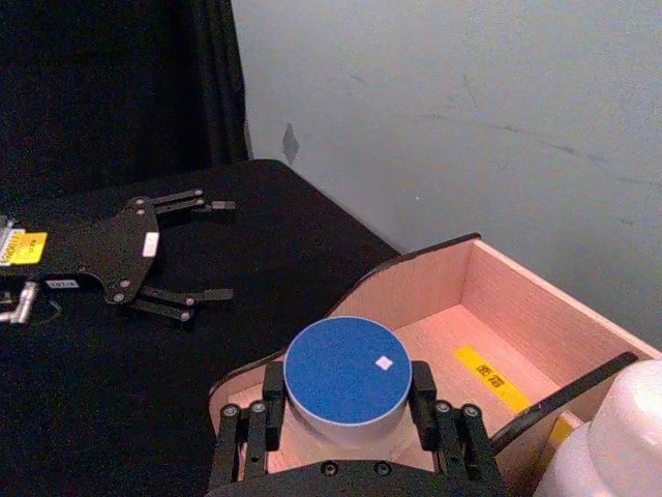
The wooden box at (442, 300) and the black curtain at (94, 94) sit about 0.74 m from each other.
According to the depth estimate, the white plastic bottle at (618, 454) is 0.10 m from the camera.
